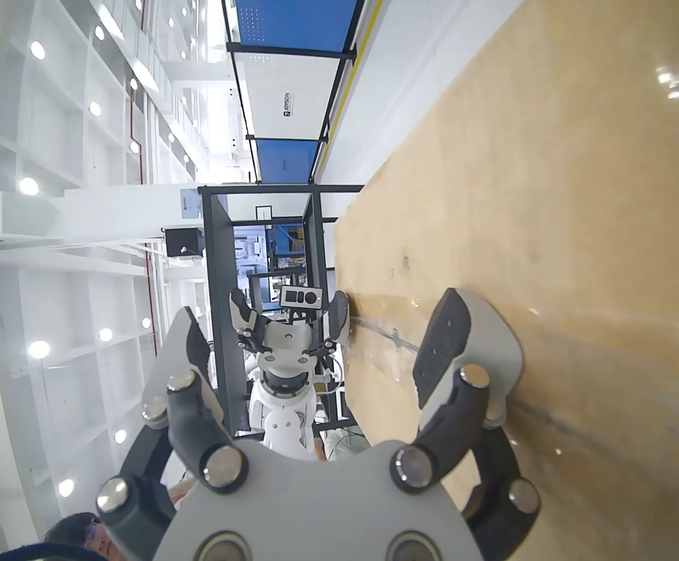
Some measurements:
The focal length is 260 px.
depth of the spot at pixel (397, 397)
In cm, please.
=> 18.8 cm
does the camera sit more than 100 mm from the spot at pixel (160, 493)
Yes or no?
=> no
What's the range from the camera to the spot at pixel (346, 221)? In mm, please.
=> 283 mm
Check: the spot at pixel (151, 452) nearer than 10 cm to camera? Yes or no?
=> yes
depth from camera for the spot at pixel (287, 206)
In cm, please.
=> 368.0 cm
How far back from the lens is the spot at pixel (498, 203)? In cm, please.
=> 8.8 cm
